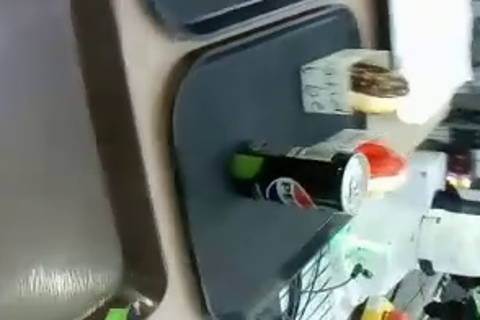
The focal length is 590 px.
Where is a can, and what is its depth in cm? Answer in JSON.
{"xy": [302, 177], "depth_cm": 48.6}
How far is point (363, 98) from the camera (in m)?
0.604
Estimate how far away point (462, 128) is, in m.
2.723
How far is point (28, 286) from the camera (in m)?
0.349
